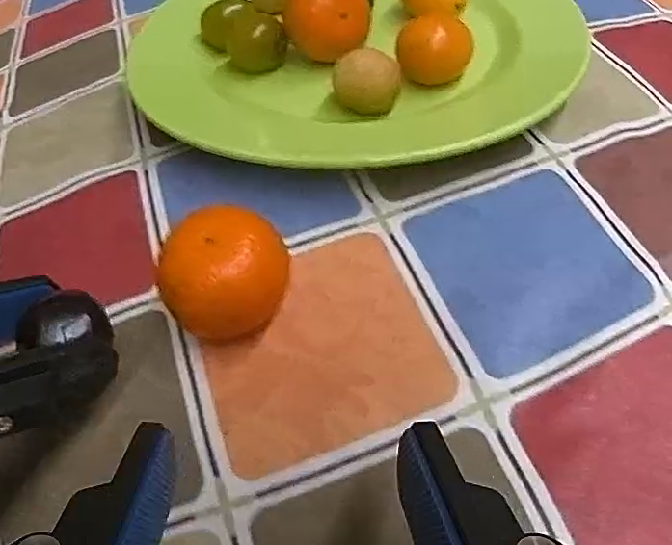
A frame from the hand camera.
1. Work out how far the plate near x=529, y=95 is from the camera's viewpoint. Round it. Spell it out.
Twenty-one centimetres.
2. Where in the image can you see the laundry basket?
No laundry basket visible.
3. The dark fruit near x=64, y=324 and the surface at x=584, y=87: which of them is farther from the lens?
The surface at x=584, y=87.
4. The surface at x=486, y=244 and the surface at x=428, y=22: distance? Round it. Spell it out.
Ten centimetres.
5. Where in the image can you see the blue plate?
No blue plate in this image.
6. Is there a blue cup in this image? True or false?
False.
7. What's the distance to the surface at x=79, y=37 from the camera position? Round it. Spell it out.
Thirty-three centimetres.
